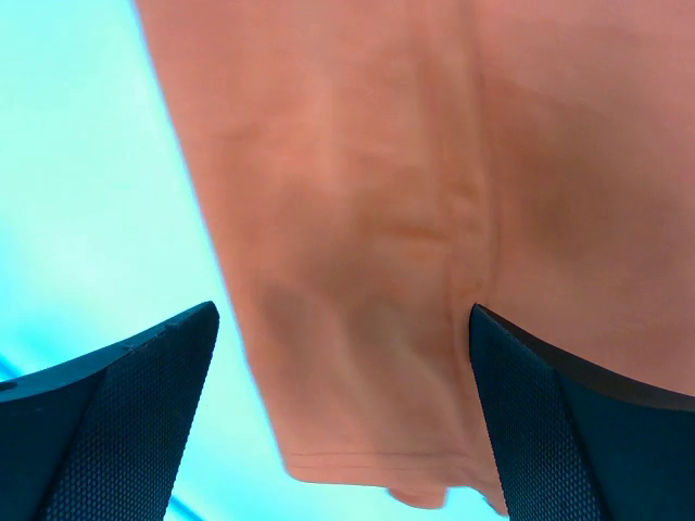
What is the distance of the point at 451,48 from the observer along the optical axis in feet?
0.42

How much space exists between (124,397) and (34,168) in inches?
6.02

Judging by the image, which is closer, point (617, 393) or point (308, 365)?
point (617, 393)

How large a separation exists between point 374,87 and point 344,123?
0.01 meters

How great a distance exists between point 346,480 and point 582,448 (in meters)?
0.16

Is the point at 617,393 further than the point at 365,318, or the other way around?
the point at 365,318

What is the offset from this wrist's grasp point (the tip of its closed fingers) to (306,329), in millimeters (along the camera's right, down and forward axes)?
(-15, 11, 28)

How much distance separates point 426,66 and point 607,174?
0.216ft

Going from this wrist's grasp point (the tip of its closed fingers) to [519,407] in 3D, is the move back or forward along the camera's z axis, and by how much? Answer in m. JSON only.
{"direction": "back", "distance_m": 0.048}

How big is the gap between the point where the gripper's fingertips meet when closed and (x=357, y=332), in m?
0.03

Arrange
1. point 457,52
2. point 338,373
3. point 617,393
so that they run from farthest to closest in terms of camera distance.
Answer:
point 338,373 > point 457,52 > point 617,393

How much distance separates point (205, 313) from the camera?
139 millimetres

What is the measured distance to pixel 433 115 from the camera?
13.6cm

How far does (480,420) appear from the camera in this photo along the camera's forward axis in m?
0.17

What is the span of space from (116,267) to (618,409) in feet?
0.69

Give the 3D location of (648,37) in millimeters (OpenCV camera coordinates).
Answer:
(80, -61, 116)

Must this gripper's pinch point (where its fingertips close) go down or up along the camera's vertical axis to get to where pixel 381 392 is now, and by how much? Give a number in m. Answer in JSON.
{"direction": "down", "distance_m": 0.038}

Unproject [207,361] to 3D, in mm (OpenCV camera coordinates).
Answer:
(-50, 35, 141)

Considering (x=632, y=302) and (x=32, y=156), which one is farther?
(x=32, y=156)

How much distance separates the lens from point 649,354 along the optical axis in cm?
15.6

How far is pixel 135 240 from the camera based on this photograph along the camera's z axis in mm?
193

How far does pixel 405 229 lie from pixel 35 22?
0.16 metres

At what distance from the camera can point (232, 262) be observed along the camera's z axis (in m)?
0.18

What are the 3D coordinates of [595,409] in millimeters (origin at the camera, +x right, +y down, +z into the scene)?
(39, 25, 69)

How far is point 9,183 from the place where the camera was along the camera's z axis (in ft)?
0.64

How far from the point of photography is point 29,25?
15.9cm

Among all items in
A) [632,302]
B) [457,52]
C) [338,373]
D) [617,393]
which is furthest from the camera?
[338,373]
